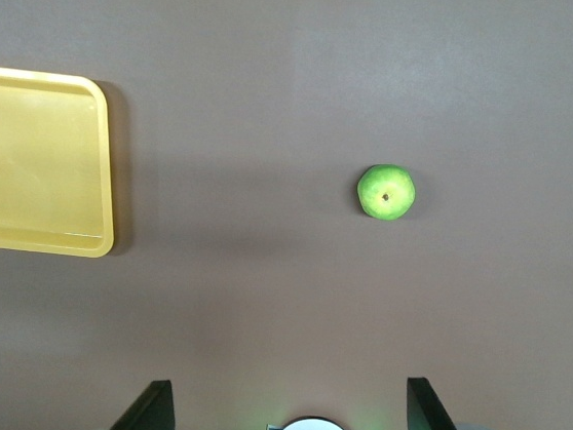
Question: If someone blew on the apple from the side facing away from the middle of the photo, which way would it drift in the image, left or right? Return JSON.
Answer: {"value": "left"}

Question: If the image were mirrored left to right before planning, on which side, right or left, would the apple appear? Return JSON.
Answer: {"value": "left"}

